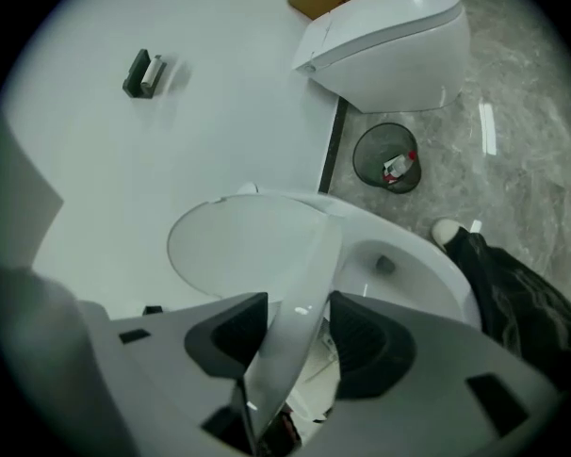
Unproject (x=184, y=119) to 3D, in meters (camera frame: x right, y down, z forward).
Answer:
(-0.411, -0.428, 0.413)

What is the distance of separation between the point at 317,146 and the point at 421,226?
69.1 centimetres

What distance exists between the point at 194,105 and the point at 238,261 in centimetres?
63.3

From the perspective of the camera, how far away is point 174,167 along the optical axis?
0.471 m

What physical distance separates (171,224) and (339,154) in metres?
1.014

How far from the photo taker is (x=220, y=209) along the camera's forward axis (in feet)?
1.054

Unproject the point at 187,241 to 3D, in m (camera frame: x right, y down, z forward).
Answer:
(-0.248, 0.035, 0.321)

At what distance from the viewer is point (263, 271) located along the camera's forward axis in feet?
1.358

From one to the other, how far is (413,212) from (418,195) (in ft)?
0.259

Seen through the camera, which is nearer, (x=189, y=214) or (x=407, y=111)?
(x=189, y=214)

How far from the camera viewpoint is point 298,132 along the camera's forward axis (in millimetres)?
667

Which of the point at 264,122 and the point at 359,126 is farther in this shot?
the point at 359,126

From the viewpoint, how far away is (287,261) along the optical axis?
1.372 feet

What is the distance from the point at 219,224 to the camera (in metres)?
0.333

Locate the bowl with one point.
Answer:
(418, 270)

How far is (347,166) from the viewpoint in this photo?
0.777 meters

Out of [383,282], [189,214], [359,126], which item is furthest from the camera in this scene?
[359,126]

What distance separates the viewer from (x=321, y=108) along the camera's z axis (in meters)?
0.666
